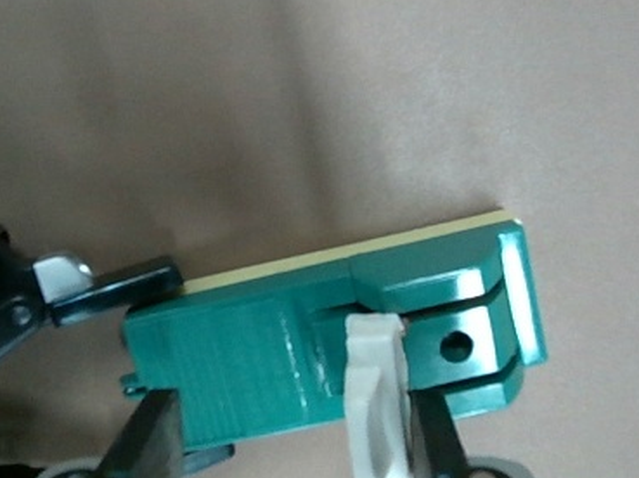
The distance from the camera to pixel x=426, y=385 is 0.178 meters.
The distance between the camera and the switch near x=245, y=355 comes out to 0.194 meters.
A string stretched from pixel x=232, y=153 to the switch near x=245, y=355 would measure 0.063 meters.
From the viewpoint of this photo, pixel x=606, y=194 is 0.215 meters away.
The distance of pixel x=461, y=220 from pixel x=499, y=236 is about 0.023 meters.
